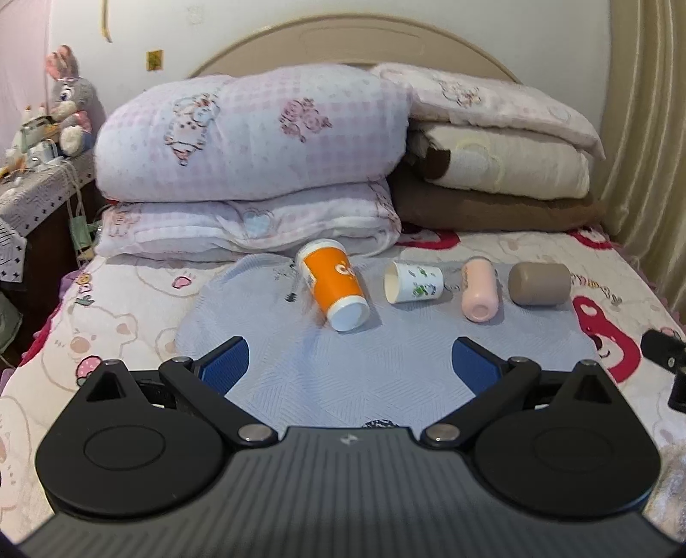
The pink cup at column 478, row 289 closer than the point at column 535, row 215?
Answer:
Yep.
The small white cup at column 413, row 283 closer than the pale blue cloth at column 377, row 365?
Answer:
Nope.
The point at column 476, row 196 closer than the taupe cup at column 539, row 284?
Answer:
Nope.
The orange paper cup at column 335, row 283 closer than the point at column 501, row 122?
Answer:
Yep.
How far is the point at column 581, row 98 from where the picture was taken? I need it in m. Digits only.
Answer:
0.952
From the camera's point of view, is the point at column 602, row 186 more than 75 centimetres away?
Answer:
Yep.
